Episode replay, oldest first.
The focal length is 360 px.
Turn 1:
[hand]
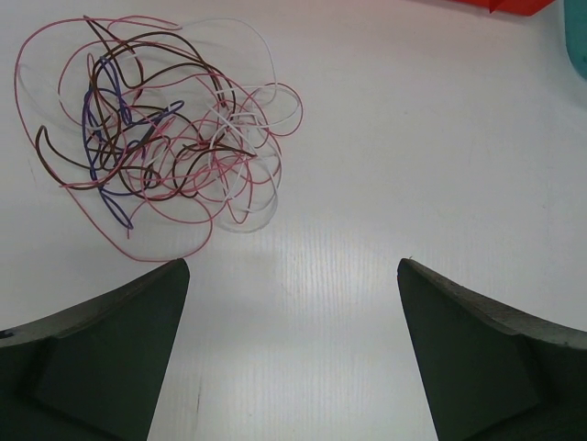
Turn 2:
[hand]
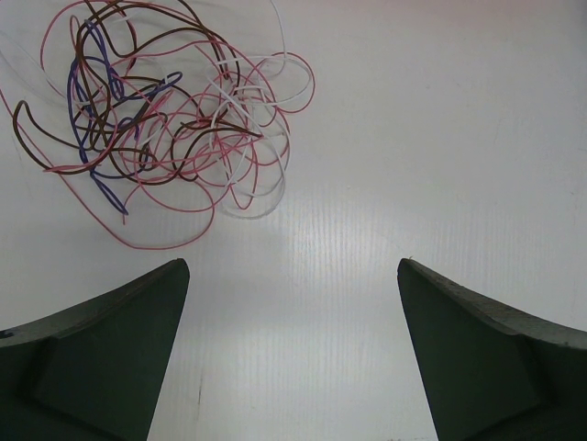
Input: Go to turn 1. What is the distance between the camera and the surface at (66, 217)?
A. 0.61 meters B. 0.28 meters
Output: B. 0.28 meters
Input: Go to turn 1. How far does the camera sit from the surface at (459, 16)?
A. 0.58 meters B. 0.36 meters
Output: B. 0.36 meters
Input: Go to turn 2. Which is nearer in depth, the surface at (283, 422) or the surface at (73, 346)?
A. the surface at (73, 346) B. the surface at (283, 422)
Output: A. the surface at (73, 346)
